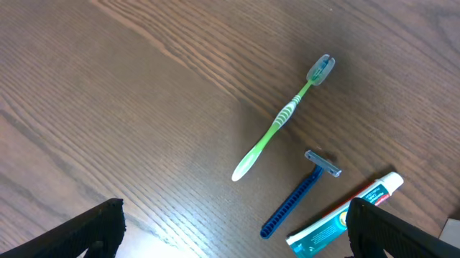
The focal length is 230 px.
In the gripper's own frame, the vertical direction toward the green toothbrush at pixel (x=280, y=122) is down.
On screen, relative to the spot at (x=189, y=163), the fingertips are lower.
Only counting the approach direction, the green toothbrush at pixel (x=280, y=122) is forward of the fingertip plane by 18.6 centimetres.
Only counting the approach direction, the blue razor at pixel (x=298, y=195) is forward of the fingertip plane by 14.0 centimetres.
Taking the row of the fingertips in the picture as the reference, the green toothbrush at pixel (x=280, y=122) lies above it.
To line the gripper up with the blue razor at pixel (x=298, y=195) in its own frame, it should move 7.9 centimetres to the right and 11.7 centimetres down.
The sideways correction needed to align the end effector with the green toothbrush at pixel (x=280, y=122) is 5.9 centimetres to the right.
